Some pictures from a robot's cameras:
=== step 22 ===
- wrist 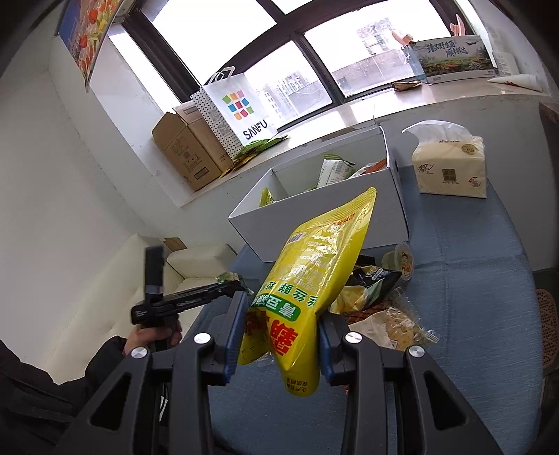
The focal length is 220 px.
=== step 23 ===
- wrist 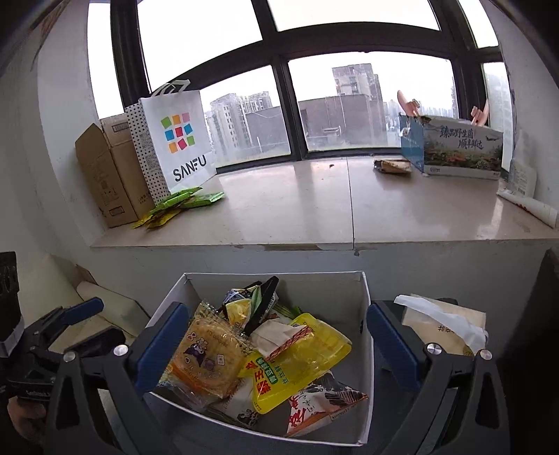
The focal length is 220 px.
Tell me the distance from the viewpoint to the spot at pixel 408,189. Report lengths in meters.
0.406 m

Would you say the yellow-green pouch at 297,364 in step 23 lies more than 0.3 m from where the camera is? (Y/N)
N

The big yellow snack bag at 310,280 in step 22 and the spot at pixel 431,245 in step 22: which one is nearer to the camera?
the big yellow snack bag at 310,280 in step 22

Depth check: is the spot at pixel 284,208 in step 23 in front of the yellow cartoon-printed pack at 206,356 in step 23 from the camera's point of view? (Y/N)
N

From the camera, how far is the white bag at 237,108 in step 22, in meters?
0.855 m

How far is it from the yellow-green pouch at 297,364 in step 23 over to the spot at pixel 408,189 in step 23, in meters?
0.423 m

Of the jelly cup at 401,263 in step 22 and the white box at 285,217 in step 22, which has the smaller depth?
the jelly cup

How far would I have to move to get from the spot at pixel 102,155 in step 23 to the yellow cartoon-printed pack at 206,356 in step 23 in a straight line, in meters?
0.715 m

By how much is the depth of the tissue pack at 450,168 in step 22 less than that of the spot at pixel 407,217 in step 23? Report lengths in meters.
0.084 m

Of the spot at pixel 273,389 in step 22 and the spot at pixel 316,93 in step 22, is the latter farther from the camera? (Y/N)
Y

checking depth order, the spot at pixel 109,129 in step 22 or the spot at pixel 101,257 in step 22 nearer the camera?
the spot at pixel 109,129 in step 22

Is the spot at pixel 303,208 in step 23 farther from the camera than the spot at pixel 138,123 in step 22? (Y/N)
N

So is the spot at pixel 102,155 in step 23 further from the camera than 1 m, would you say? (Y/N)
N

